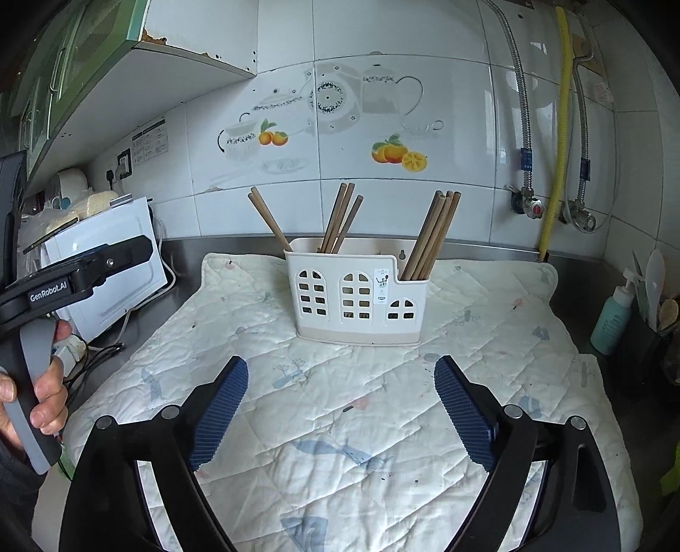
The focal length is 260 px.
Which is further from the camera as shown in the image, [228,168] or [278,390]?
[228,168]

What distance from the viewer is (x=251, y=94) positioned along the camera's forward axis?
40.3 centimetres

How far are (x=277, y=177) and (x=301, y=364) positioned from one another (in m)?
0.361

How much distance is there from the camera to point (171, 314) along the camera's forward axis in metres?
0.497

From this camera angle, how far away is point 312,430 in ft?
0.833

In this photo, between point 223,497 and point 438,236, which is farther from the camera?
point 438,236

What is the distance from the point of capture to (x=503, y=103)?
0.311 meters

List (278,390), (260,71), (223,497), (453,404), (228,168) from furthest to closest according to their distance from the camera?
1. (228,168)
2. (260,71)
3. (278,390)
4. (223,497)
5. (453,404)

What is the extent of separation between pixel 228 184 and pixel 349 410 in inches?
20.02

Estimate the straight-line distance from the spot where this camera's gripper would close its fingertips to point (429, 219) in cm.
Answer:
18.6

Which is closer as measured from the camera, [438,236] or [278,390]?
[438,236]

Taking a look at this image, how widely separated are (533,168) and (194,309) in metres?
0.732

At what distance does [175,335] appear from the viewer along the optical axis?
1.329 ft

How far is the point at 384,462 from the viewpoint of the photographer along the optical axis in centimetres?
21.4

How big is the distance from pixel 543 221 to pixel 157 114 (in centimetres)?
92.9

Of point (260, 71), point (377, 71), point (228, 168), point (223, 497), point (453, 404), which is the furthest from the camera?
point (228, 168)

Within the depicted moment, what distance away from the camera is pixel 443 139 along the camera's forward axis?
380 mm

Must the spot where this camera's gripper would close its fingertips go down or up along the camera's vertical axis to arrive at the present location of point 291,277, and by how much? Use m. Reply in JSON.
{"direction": "up", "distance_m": 0.052}

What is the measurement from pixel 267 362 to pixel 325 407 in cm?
11.5

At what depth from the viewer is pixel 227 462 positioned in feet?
0.693

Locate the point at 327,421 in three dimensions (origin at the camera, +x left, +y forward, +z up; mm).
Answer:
(13, 265, -147)

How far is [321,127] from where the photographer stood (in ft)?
1.370

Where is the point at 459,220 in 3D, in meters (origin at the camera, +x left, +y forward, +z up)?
(-0.224, 0.442, 0.128)

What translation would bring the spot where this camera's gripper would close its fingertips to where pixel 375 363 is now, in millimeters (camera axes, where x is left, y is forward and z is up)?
(-49, 217, -65)

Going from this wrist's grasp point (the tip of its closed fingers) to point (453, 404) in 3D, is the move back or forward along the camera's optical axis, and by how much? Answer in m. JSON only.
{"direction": "back", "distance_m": 0.040}

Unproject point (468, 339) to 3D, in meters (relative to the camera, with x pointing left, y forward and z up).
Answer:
(-0.205, 0.373, -0.079)

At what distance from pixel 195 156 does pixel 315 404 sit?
1.916 ft
